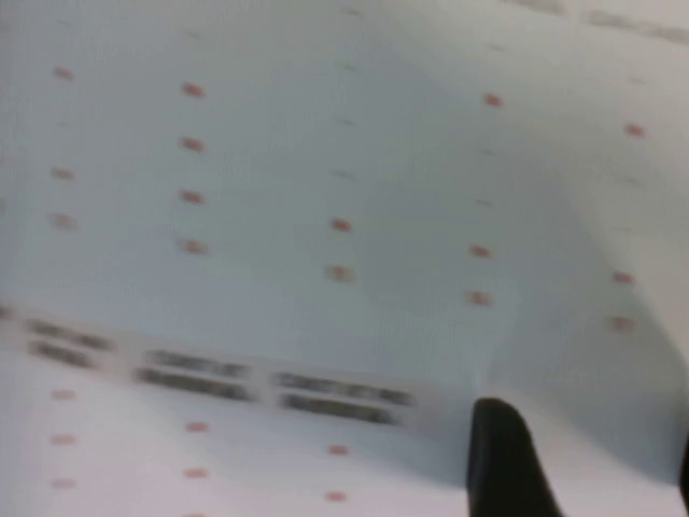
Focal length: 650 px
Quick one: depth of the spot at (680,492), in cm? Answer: 12.6 cm
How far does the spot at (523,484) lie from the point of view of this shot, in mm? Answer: 85 mm
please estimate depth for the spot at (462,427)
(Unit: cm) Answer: 12.6 cm
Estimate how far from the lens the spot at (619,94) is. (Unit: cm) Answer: 12.7 cm
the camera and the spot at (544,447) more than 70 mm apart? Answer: yep
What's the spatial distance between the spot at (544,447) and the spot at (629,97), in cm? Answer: 7.0 cm
